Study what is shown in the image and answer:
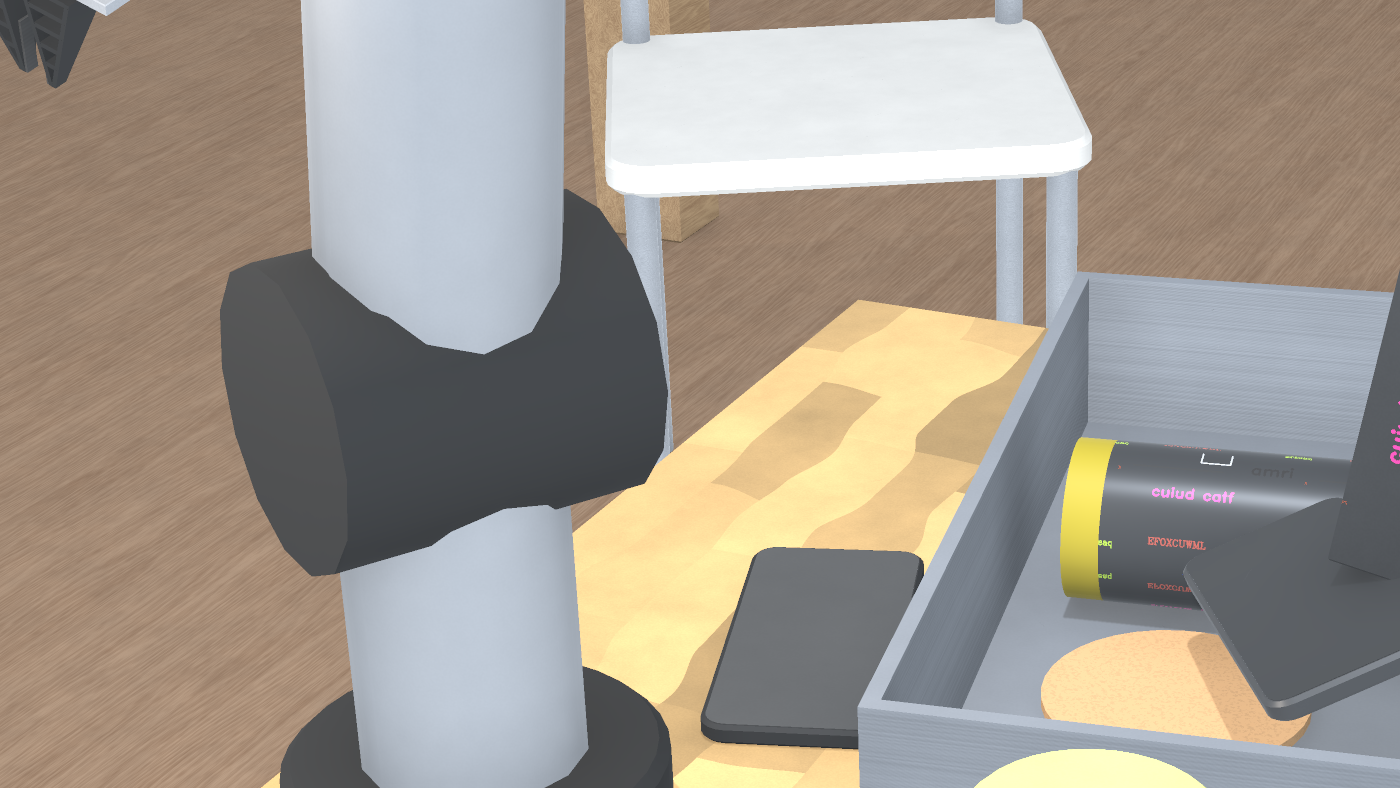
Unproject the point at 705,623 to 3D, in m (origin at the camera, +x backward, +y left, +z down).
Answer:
(-1.130, -0.002, 0.094)

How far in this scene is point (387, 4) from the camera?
31.97 inches

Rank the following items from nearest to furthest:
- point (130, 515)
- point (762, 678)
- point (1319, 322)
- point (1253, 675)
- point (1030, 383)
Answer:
point (1253, 675), point (762, 678), point (1030, 383), point (1319, 322), point (130, 515)

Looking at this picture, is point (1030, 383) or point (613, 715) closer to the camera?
point (613, 715)

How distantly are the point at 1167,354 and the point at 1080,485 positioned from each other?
7.27 inches

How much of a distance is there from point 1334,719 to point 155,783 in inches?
62.21

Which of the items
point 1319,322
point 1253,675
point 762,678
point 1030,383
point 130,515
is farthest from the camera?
point 130,515

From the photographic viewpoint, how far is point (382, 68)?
0.823 m

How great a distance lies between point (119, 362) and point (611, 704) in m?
2.403

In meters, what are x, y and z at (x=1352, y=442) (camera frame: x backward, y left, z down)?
(-1.249, -0.294, 0.022)

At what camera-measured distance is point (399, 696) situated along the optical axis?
0.934 m

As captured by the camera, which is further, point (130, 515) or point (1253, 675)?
point (130, 515)

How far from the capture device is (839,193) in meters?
3.732

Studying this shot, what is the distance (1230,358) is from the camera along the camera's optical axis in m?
1.250

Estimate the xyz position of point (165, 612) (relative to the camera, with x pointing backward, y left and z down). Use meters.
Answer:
(-2.718, 0.524, 0.214)

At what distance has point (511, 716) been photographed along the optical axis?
3.071 feet

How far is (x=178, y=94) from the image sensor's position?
428.9cm

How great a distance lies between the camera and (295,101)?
4.227 meters

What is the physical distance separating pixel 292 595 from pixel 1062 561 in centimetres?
173.5

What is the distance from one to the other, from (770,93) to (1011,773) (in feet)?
6.224

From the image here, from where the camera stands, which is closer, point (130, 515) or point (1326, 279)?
point (130, 515)

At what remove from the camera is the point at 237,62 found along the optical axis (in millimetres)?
4432

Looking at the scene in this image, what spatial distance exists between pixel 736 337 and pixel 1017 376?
1.949 metres
